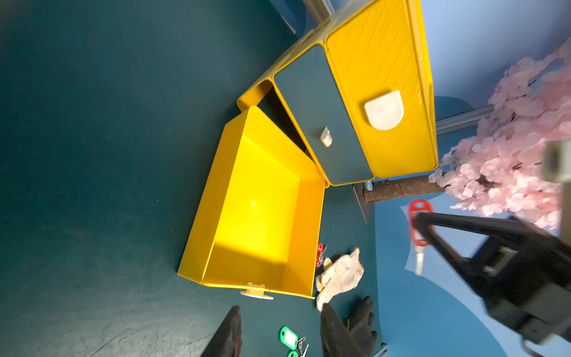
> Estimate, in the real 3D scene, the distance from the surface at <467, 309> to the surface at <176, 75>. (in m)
0.877 m
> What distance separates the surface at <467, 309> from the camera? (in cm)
58.2 cm
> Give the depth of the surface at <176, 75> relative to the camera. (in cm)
23.2 cm
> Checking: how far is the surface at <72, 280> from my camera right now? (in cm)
15.6 cm
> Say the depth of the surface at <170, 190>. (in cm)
21.6 cm
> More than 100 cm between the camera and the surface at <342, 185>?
no
